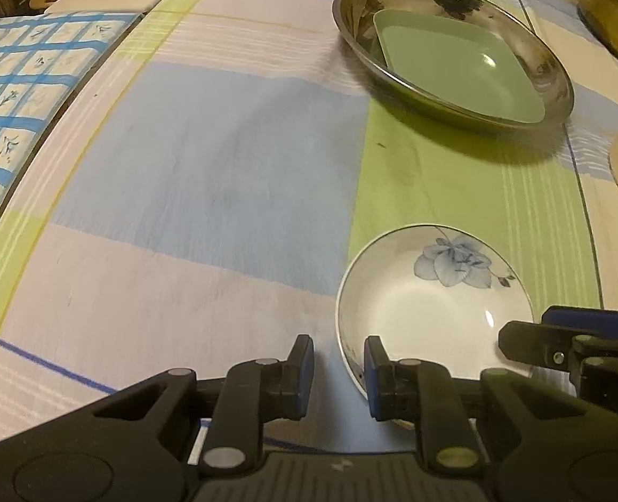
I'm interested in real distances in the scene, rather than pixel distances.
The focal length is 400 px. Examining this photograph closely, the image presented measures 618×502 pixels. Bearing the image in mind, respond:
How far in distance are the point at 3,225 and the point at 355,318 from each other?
0.220 metres

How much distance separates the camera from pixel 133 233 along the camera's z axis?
7.96 inches

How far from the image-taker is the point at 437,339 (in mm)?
182

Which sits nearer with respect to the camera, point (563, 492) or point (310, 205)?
point (563, 492)

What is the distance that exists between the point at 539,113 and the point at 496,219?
0.120 meters

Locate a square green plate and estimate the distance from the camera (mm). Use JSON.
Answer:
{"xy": [458, 65], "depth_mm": 300}

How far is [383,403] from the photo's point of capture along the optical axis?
9.7cm

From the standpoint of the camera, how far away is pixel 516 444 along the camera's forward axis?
60mm

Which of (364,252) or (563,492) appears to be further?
(364,252)

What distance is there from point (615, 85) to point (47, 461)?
56.4 cm

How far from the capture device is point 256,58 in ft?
0.905

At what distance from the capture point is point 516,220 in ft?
0.759

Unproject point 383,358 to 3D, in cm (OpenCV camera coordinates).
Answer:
(2.2, 3.3, 11.8)

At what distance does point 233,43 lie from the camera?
0.283 m

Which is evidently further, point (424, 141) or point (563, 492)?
point (424, 141)

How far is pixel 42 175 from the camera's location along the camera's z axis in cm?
21.4

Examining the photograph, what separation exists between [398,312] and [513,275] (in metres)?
0.065

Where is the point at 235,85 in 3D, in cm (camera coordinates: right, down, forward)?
(-5.3, -11.5, 25.9)
